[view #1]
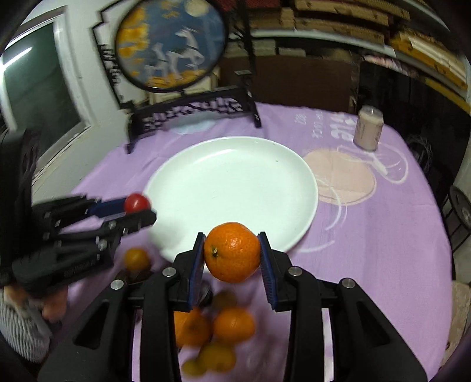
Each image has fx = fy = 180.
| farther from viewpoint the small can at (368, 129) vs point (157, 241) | The small can at (368, 129) |
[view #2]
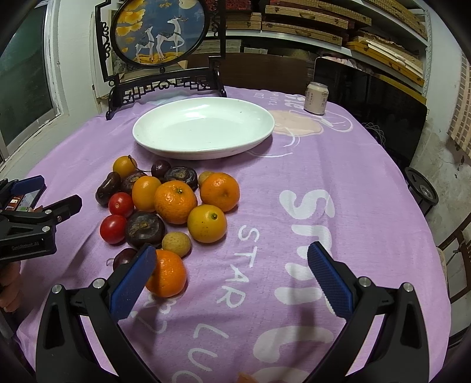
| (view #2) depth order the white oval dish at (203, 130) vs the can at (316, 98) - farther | The can |
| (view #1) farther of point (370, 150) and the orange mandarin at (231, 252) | Point (370, 150) |
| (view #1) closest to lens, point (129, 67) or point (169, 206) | Point (169, 206) |
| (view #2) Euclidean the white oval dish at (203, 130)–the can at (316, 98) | 331 mm |
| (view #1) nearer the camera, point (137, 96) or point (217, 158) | Point (217, 158) |
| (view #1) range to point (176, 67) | 365 mm |
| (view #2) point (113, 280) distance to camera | 62 mm |
